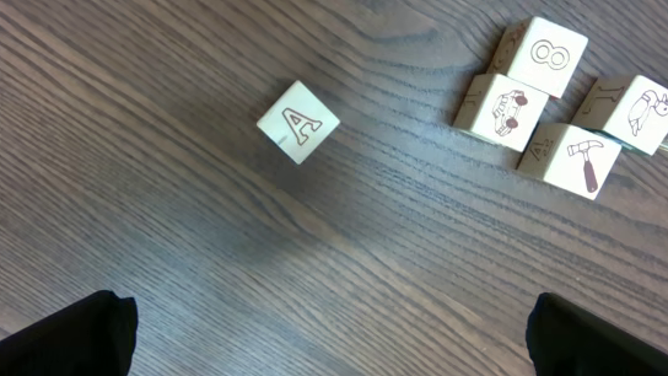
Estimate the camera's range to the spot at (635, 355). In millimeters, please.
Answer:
roughly 68 mm
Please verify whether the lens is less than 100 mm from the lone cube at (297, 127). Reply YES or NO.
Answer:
NO
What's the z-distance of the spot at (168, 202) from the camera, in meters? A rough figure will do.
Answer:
roughly 0.23 m
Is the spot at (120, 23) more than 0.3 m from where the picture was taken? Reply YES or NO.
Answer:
NO
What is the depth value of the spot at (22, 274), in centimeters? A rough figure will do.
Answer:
roughly 23 cm
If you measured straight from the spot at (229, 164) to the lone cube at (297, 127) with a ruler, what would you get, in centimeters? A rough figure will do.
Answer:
roughly 6 cm
